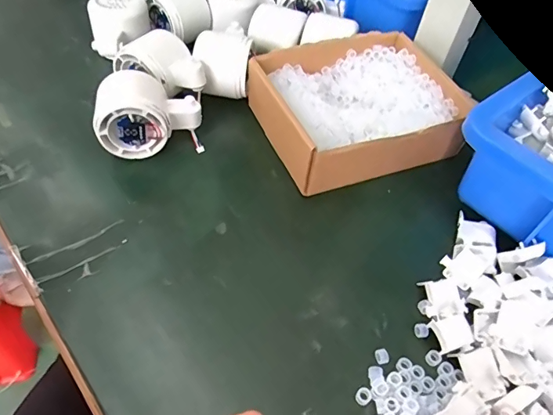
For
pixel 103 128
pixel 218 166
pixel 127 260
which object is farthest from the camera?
pixel 218 166

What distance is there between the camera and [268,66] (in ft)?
1.349

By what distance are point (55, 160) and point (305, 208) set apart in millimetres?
217

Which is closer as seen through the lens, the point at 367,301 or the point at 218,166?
the point at 367,301

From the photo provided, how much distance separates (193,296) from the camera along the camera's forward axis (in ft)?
0.962

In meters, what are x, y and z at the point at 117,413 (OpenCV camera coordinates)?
(-0.090, 0.117, 0.251)

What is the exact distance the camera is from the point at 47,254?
0.309 metres

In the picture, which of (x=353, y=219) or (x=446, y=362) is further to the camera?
(x=353, y=219)

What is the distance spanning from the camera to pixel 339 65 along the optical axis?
43.8 centimetres

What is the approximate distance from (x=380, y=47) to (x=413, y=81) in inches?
1.94

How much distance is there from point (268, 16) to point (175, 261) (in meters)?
0.281

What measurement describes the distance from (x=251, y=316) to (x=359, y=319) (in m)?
0.075

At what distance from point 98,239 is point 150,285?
0.194 feet

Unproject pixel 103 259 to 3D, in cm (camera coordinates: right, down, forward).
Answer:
(-12.2, 3.7, 31.2)

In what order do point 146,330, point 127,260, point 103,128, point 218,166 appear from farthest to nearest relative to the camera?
point 218,166
point 103,128
point 127,260
point 146,330

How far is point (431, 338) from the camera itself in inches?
11.50

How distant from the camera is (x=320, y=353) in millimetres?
283

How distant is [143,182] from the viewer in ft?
1.188

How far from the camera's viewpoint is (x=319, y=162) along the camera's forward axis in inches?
13.46

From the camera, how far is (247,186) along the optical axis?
368 mm

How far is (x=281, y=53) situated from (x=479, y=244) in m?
0.242

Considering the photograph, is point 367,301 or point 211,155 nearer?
point 367,301

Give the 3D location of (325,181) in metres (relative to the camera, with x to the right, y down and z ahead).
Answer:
(0.040, -0.022, 0.363)
